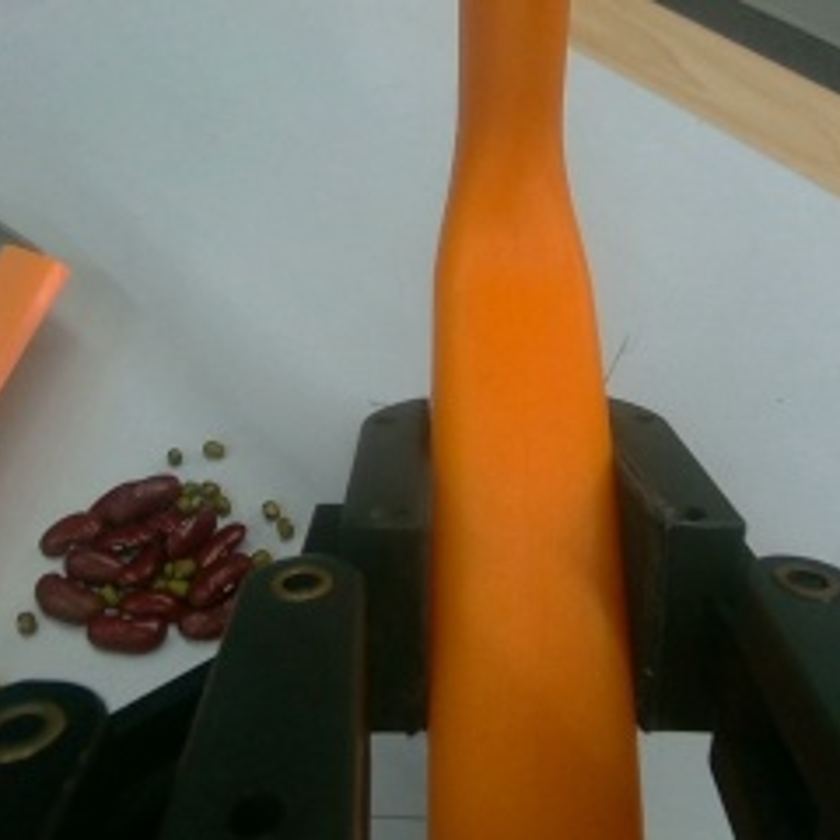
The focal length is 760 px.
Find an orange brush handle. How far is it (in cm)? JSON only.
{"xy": [530, 726], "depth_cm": 7.6}
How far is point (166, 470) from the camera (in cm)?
19.4
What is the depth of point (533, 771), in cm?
7.4
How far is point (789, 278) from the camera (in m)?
0.249
